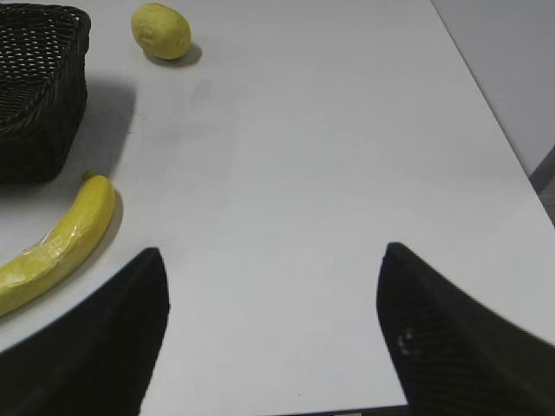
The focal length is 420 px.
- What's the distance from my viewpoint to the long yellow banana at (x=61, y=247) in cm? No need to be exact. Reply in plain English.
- I'd say 35 cm.
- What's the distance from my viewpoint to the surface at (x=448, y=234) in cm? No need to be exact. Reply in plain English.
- I'd say 39 cm.
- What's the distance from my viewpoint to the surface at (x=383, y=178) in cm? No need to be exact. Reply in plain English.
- I'd say 43 cm.
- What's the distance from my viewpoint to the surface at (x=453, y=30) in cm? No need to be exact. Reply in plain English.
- I'd say 58 cm.
